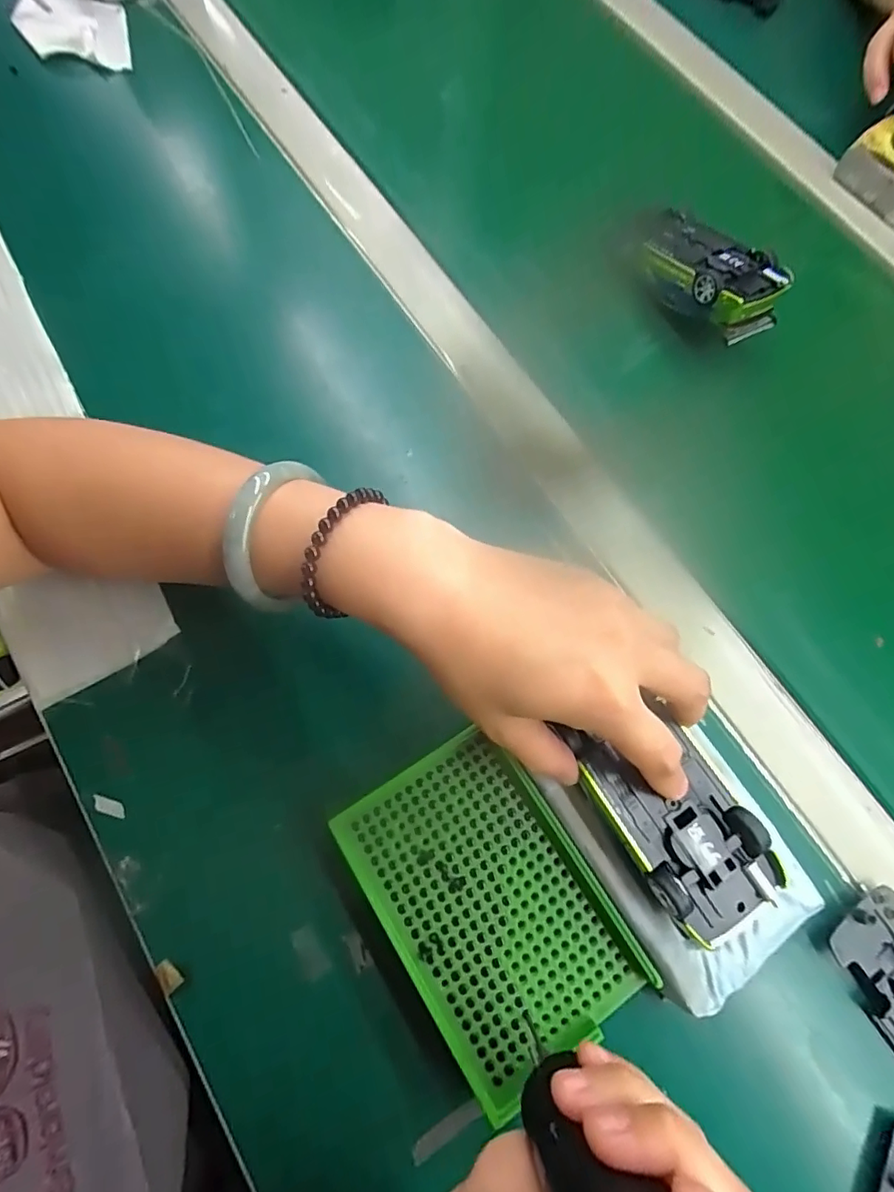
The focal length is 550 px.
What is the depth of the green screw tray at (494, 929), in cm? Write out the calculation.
Edge pixels: (414, 762), (596, 1041)
Actual size: about 15.6 cm
Size in the image = sqrt((596 - 414)^2 + (1041 - 762)^2) = 333 px
Distance from the camera = focal length * actual size / size in the image = 550 * 15.6 / 333 = 25.8 cm
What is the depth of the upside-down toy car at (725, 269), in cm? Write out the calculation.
Edge pixels: (639, 252), (775, 315)
Actual size: about 10.0 cm
Size in the image = sqrt((775 - 639)^2 + (315 - 252)^2) = 150 px
Distance from the camera = focal length * actual size / size in the image = 550 * 10.0 / 150 = 36.7 cm
